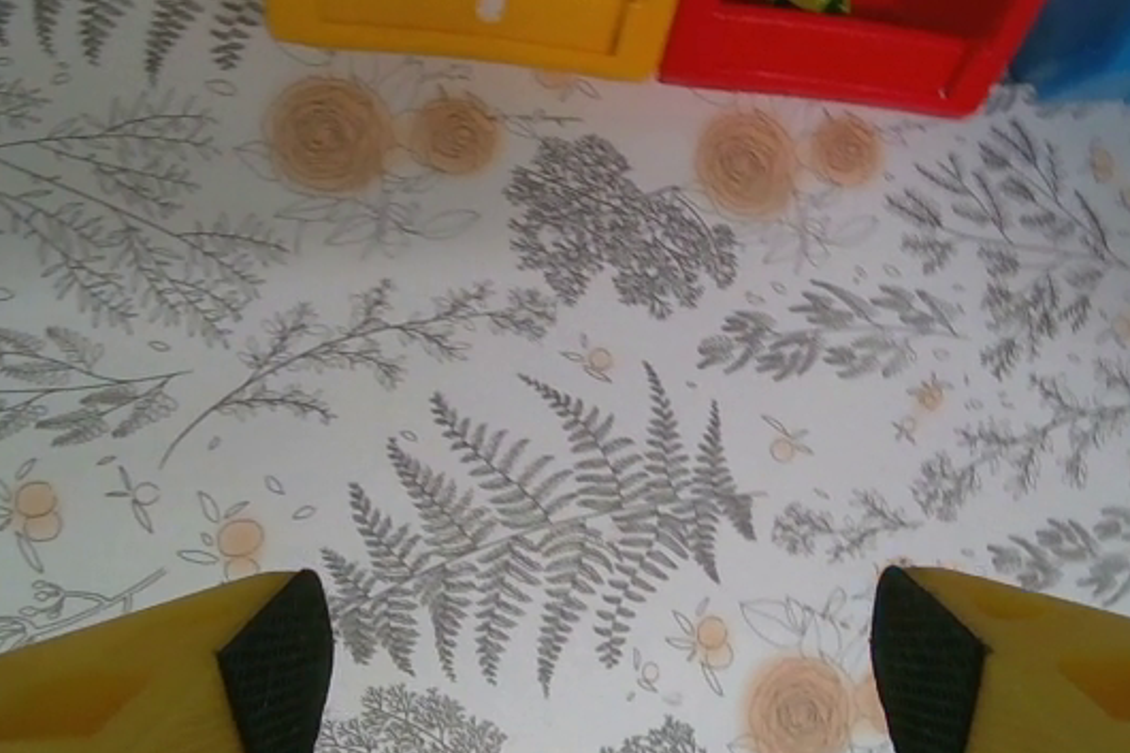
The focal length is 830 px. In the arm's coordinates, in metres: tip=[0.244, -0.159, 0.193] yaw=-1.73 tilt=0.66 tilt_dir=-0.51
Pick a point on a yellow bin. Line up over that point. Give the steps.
Yellow bin: at (474, 3)
Going straight down, the gripper lands at: (452, 501)
Gap right in the picture ≈ 0.000 m
Gap up in the picture ≈ 0.146 m
Picture right, in the arm's axes = (cos(yaw), sin(yaw)) = (cos(-1.73), sin(-1.73)) = (-0.159, -0.987)
Picture up, in the arm's axes = (-sin(yaw), cos(yaw)) = (0.987, -0.159)
Move = gap right · picture right + gap up · picture up = 0.000 · (-0.159, -0.987) + 0.146 · (0.987, -0.159) = (0.144, -0.023) m
Goal = tip + move = (0.244, -0.159) + (0.144, -0.023) = (0.388, -0.182) m
Distance to move = √(0.144² + (-0.023)²) = 0.146 m
Lined up before the move (within 0.02 m)? 0.146 ≥ 0.02, so no
